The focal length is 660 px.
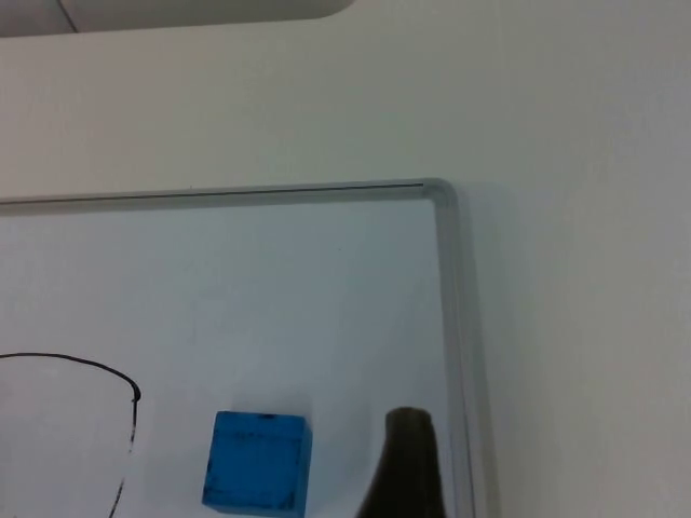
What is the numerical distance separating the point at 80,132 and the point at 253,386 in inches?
10.74

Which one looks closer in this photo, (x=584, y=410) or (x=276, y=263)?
(x=584, y=410)

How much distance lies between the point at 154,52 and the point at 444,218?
30.4 cm

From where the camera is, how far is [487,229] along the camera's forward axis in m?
0.473

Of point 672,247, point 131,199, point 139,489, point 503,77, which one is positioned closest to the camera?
point 139,489

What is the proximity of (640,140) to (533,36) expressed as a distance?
132mm

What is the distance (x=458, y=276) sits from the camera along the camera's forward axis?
0.455 meters

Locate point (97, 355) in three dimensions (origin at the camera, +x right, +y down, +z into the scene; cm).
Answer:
(-16.6, 5.3, 44.8)

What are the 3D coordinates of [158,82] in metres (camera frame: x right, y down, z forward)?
(-0.158, -0.166, 0.565)

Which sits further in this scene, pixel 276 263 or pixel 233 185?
pixel 233 185

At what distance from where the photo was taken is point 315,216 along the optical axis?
486mm

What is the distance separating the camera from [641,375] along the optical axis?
1.363 ft

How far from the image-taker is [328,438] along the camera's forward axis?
1.345 feet

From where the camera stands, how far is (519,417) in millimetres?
409

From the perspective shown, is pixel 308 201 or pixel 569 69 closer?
pixel 308 201

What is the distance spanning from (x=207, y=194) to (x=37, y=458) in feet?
0.704

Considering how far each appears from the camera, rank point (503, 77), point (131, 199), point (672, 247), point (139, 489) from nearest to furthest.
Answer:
point (139, 489)
point (672, 247)
point (131, 199)
point (503, 77)

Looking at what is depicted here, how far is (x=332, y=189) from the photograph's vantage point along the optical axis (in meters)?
0.492

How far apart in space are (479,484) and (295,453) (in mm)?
115

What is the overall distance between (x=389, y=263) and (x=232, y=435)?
167 mm

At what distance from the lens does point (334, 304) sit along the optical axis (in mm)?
451

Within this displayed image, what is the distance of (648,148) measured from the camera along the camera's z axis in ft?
1.621

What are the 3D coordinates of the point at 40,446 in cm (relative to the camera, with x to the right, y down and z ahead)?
(-19.3, 10.7, 42.2)
